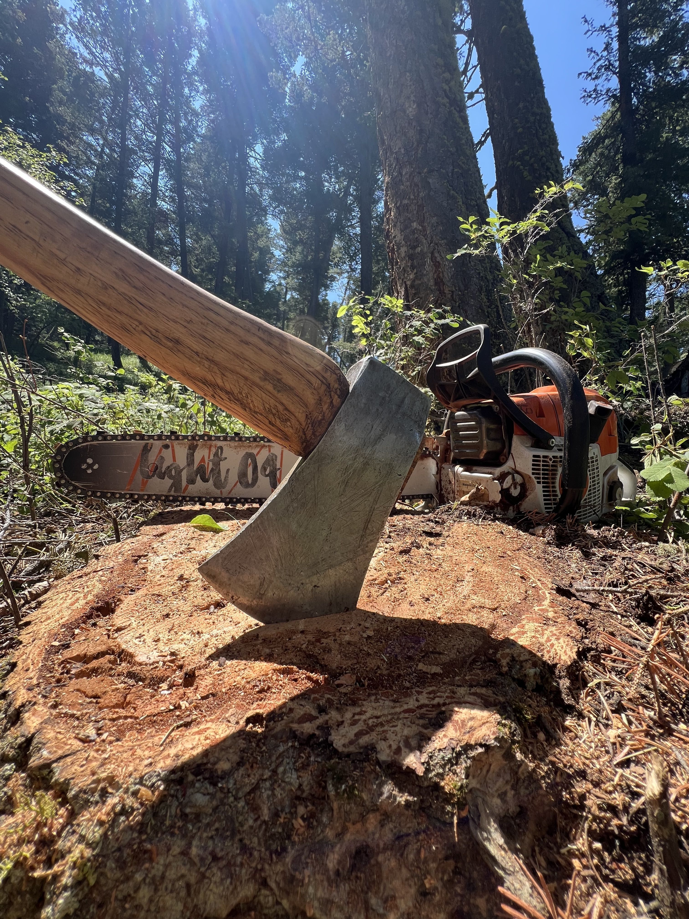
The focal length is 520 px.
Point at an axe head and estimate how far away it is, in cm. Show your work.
Location: (327, 506)
Edge pixels: (253, 617), (410, 383)
Apparent size = √((410 - 253)² + (617 - 383)²) = 282 px
Real size ≈ 21.5 cm
Depth = focal length × real size / apparent size = 520 × 21.5 / 282 = 39.6 cm
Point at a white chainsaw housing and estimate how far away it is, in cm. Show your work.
Location: (521, 481)
Edge pixels: (409, 477), (635, 484)
Apparent size = √((635 - 409)² + (484 - 477)²) = 226 px
Real size ≈ 30.5 cm
Depth = focal length × real size / apparent size = 520 × 30.5 / 226 = 70.2 cm
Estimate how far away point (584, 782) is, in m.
0.295
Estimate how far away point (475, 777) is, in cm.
28.9
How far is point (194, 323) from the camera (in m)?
0.400
